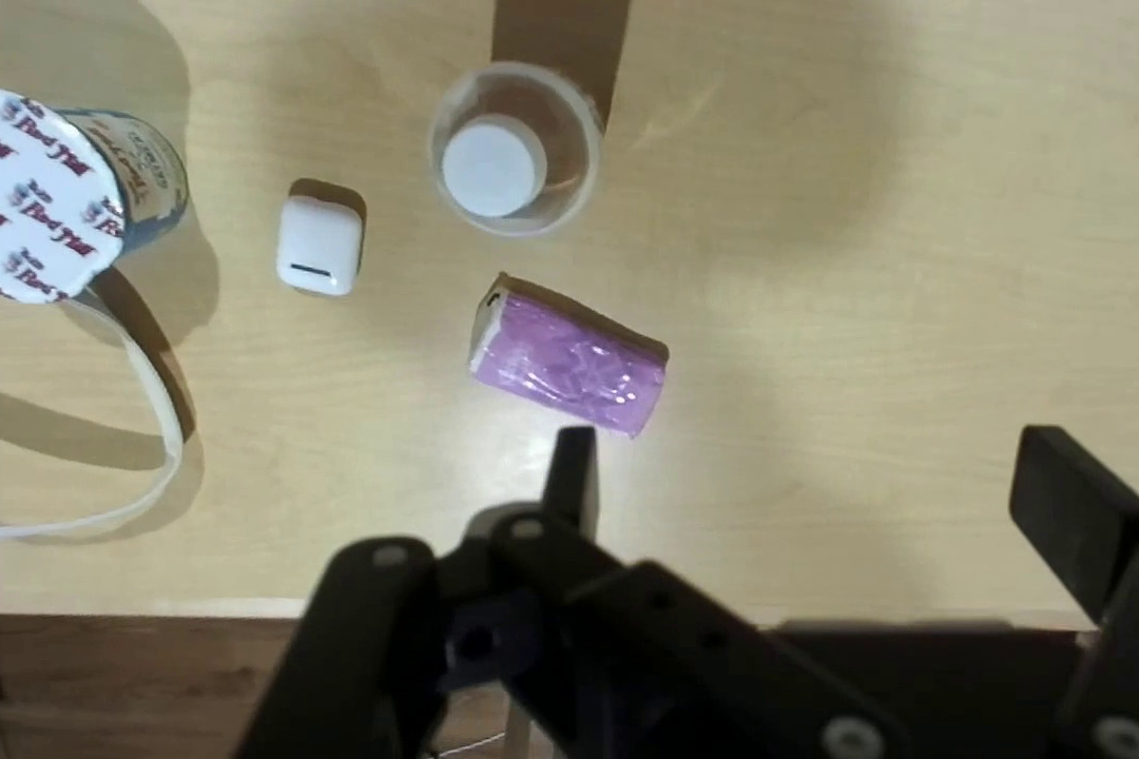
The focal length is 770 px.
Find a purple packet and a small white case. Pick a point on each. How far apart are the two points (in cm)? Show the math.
Purple packet: pixel (572, 363), depth ≈ 47.2 cm
Small white case: pixel (321, 245), depth ≈ 43.8 cm
Difference in the image plane ≈ 15.3 cm
Depth difference = 47.2 − 43.8 = 3.4 cm
Distance = √(difference in the image plane² + depth difference²) = √(15.3² + 3.4²) = 15.7 cm
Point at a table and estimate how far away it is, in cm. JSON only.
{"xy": [884, 348], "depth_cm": 50.2}
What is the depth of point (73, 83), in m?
0.418
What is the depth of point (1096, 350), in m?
0.511
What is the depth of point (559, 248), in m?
0.467
